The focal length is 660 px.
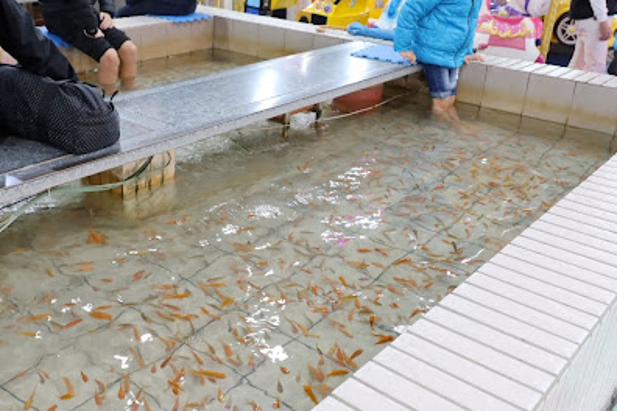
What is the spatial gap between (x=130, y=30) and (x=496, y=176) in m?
4.00

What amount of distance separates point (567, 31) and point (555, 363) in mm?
8857

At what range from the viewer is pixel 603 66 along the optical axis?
290 inches

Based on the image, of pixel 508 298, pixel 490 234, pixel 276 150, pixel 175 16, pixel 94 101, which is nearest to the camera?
pixel 508 298

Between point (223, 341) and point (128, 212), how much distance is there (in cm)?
136

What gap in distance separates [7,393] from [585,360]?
2.03 meters

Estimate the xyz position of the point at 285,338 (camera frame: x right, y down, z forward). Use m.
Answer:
(-0.10, 0.59, 2.92)

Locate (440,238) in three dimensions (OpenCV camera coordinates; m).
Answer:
(0.76, 0.20, 3.93)

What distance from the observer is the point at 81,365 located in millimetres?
2584

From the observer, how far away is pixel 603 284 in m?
2.43

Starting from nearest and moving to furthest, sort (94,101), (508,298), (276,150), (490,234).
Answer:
(508,298), (94,101), (490,234), (276,150)

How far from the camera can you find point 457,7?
5602mm

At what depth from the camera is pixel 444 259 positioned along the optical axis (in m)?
3.72

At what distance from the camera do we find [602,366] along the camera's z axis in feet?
8.16

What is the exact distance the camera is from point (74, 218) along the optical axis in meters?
3.73

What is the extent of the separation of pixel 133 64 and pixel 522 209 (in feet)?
12.5

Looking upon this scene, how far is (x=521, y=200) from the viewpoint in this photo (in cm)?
454

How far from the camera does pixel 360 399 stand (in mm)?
1718

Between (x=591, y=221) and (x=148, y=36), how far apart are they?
17.4 ft

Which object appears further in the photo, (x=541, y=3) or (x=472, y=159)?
(x=541, y=3)

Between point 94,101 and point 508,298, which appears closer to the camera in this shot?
point 508,298

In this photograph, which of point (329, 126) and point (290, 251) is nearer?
point (290, 251)

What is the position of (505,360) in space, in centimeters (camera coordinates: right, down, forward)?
(56, 44, 195)
